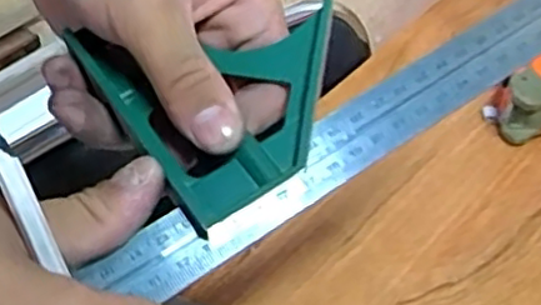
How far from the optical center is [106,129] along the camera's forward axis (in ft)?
0.903

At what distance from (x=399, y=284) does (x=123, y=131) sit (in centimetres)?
24.0

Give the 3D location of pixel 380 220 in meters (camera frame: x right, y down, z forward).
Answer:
(0.070, 0.043, 0.495)

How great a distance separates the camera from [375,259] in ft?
1.553

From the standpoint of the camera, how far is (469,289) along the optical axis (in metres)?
0.460

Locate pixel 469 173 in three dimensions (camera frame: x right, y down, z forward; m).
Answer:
(0.135, 0.013, 0.529)

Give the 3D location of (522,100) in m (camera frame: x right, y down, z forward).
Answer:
(0.170, -0.036, 0.519)

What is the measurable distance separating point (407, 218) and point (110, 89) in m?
0.275

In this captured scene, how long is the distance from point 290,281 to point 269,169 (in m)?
0.220

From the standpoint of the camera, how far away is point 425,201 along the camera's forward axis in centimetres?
50.8

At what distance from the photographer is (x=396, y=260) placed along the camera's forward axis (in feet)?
1.553

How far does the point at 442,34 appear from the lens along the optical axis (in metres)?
0.637

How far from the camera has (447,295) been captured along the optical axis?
45.6cm

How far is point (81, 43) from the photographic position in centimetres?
28.1

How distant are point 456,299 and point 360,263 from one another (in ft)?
0.193

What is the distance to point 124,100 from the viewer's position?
0.271 metres
